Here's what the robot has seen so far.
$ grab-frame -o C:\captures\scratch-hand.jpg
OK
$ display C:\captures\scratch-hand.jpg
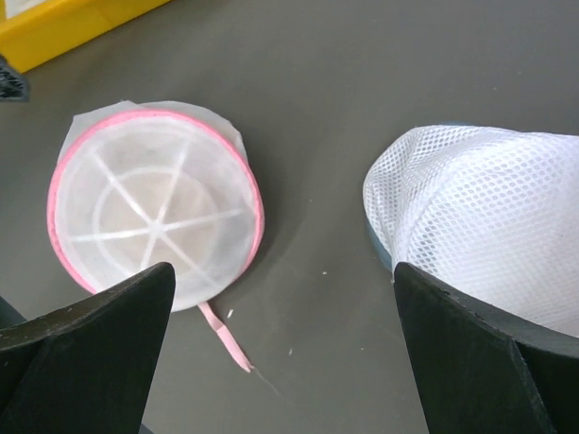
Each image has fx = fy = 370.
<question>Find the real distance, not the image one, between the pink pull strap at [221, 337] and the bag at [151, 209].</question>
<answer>approx. 12.8 centimetres</answer>
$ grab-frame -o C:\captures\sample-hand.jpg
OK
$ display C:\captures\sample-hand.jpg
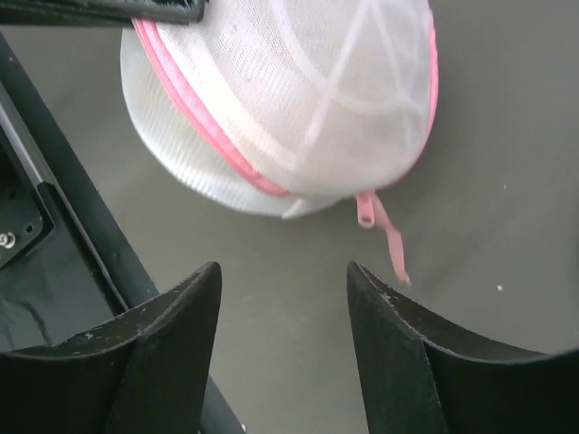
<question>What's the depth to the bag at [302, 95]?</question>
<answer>approx. 13.3 centimetres</answer>
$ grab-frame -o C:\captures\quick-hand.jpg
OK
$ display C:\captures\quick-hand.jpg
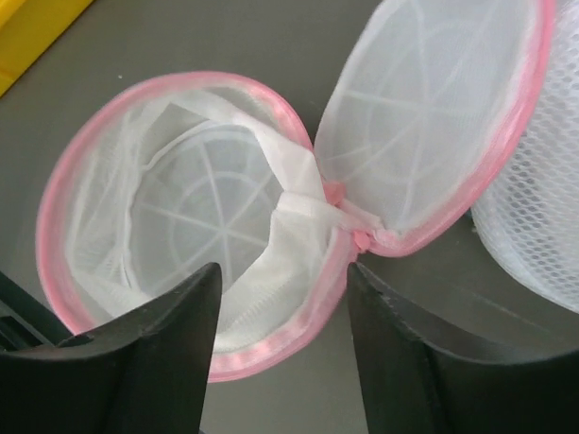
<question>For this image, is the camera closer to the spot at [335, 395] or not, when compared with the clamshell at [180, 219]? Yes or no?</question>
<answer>yes</answer>
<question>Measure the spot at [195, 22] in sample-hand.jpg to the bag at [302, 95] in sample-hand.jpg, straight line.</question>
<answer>approx. 4.2 centimetres</answer>
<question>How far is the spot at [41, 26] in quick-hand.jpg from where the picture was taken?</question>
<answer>approx. 35.2 centimetres</answer>
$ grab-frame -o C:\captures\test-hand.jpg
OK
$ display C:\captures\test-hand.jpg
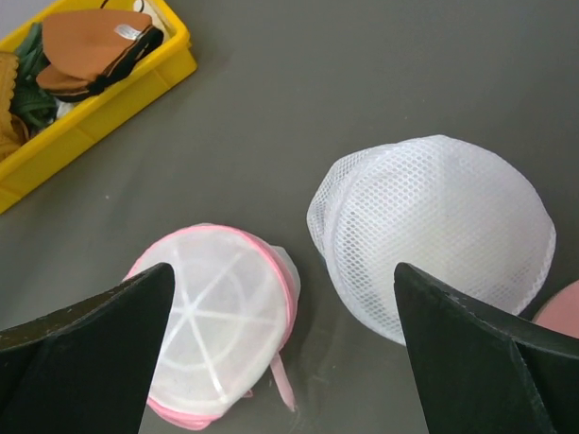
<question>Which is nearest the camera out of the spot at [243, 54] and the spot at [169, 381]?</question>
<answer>the spot at [169, 381]</answer>
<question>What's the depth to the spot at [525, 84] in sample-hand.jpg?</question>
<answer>approx. 25.2 centimetres</answer>
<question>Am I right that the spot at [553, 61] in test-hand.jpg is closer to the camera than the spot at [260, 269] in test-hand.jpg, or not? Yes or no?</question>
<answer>no</answer>
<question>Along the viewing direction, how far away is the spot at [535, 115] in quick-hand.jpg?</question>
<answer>approx. 14.8 centimetres</answer>
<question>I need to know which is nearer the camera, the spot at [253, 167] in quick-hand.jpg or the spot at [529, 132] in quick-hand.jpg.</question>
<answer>the spot at [529, 132] in quick-hand.jpg</answer>
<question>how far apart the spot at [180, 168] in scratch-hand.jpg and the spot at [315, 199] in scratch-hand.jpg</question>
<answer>approx. 12.5 centimetres</answer>
